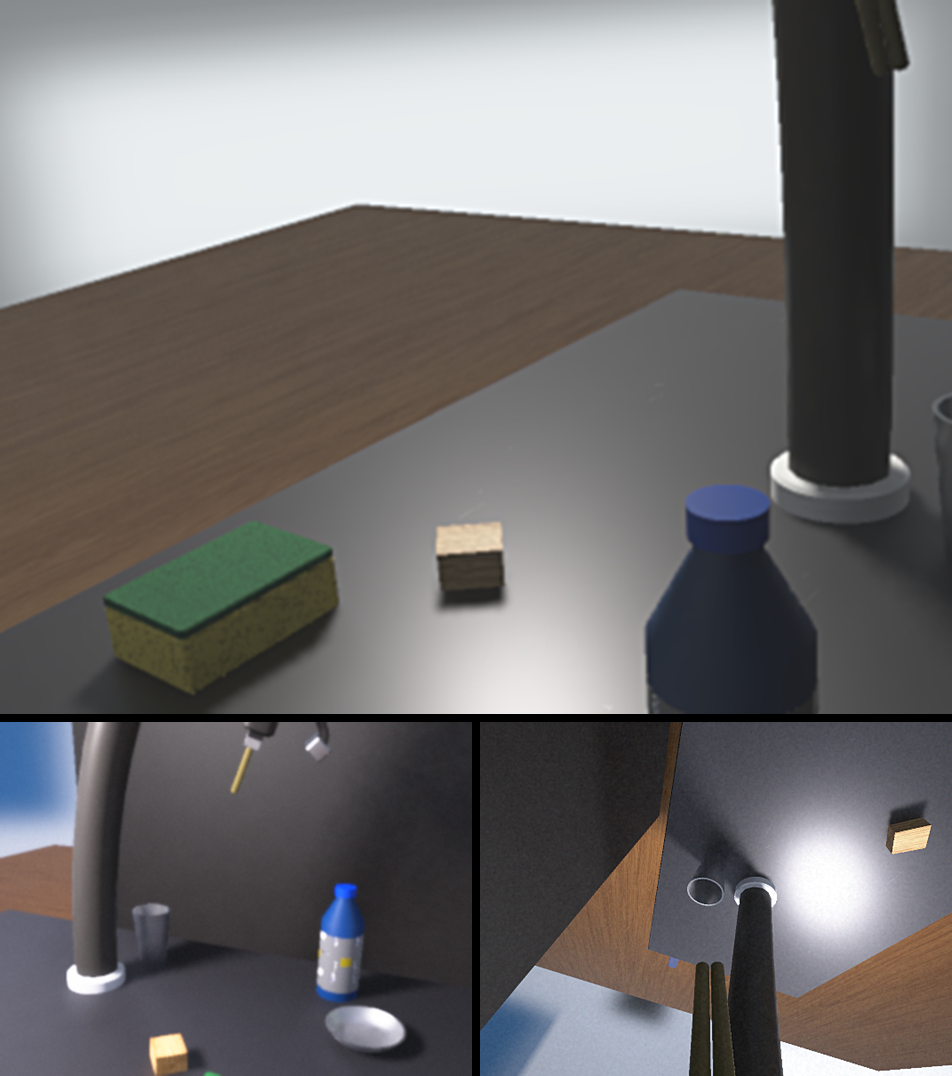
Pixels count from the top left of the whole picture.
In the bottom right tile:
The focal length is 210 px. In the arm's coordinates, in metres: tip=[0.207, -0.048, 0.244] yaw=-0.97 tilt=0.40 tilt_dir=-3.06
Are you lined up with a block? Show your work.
Block: at (907, 836)
Going straight down, the gripper lands at: (746, 786)
Gap right in the image ≈ 0.241 m
Gap up in the image ≈ -0.050 m
Image right, in the arm's axes = (cos(yaw), sin(yaw)) = (cos(-0.97), sin(-0.97)) = (0.565, -0.825)
Image up, in the arm's axes = (-sin(yaw), cos(yaw)) = (0.825, 0.565)
Move = gap right × image right + gap up × image up = 0.241 × (0.565, -0.825) + (-0.050) × (0.825, 0.565) = (0.095, -0.227) m
New position = tip + move = (0.207, -0.048) + (0.095, -0.227) = (0.302, -0.275) m
Distance to move = √(0.095² + (-0.227)²) = 0.246 m
Lined up (within 0.02 m)? 0.246 ≥ 0.02, so no
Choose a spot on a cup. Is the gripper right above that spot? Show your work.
Cup: at (707, 887)
Going straight down, the gripper lands at: (746, 786)
Gap right in the image ≈ -0.055 m
Gap up in the image ≈ -0.171 m
Image right, in the arm's axes = (cos(yaw), sin(yaw)) = (cos(-0.97), sin(-0.97)) = (0.565, -0.825)
Image up, in the arm's axes = (-sin(yaw), cos(yaw)) = (0.825, 0.565)
Move = gap right × image right + gap up × image up = -0.055 × (0.565, -0.825) + (-0.171) × (0.825, 0.565) = (-0.172, -0.051) m
New position = tip + move = (0.207, -0.048) + (-0.172, -0.051) = (0.035, -0.099) m
Distance to move = √((-0.172)² + (-0.051)²) = 0.179 m
Lined up (within 0.02 m)? 0.179 ≥ 0.02, so no
